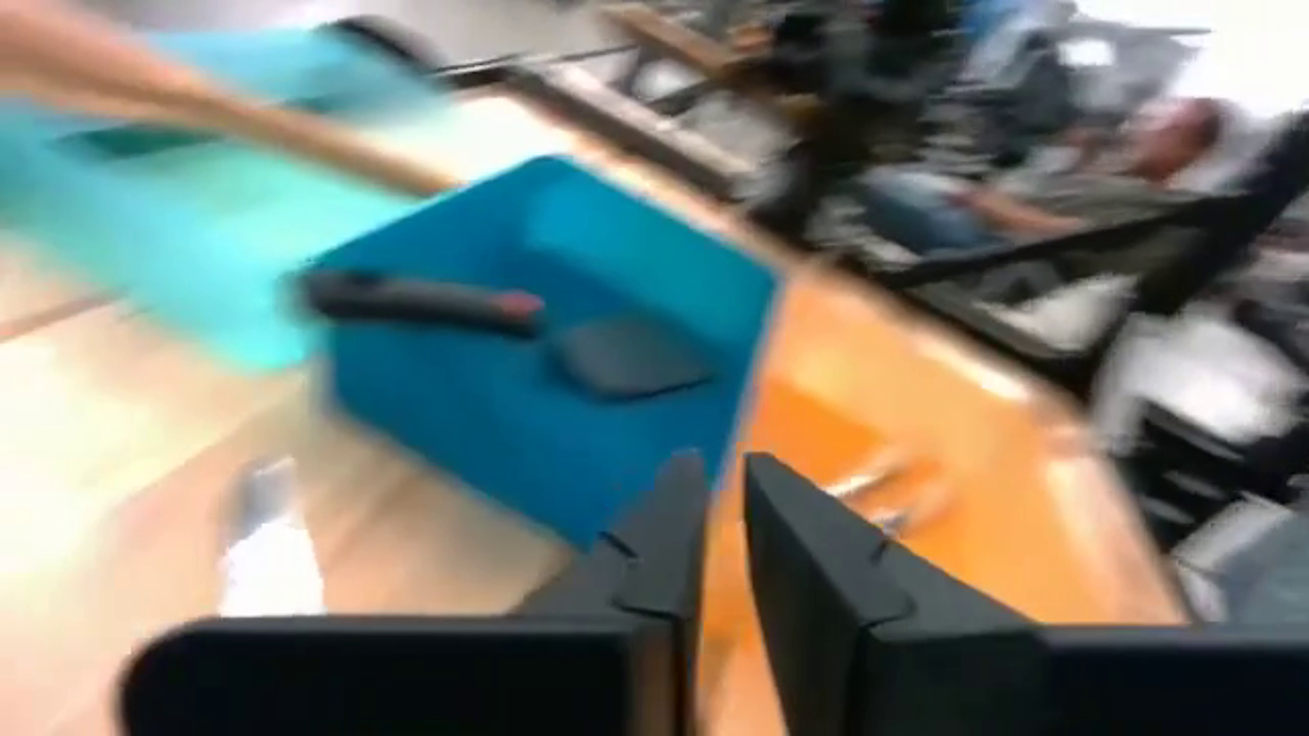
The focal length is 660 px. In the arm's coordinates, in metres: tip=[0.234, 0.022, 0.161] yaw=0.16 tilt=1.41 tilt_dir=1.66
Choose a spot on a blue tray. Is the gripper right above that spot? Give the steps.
Blue tray: at (543, 232)
Where the gripper would land: below the image
Offset right in the image: about -0.054 m
Offset up in the image: about 0.380 m
Image right, in the arm's axes = (cos(yaw), sin(yaw)) = (cos(0.16), sin(0.16)) = (0.987, 0.159)
Image up, in the arm's axes = (-sin(yaw), cos(yaw)) = (-0.159, 0.987)
Move = offset right * image right + offset up * image up = -0.054 * (0.987, 0.159) + 0.380 * (-0.159, 0.987) = (-0.114, 0.366) m
Goal = tip + move = (0.234, 0.022) + (-0.114, 0.366) = (0.120, 0.388) m
Length of the move = sqrt((-0.114)^2 + 0.366^2) = 0.383 m
Lined up (within 0.02 m)? 0.383 >= 0.02, so no
